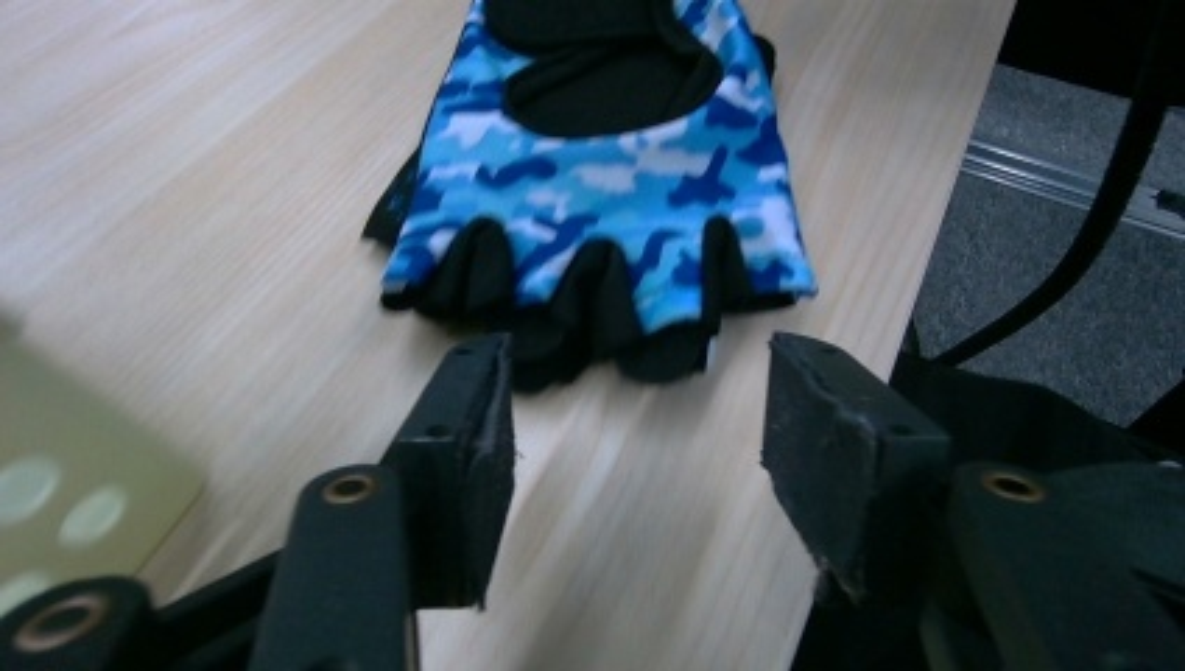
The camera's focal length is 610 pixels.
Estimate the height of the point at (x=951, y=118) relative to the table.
0 mm
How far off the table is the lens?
123 mm
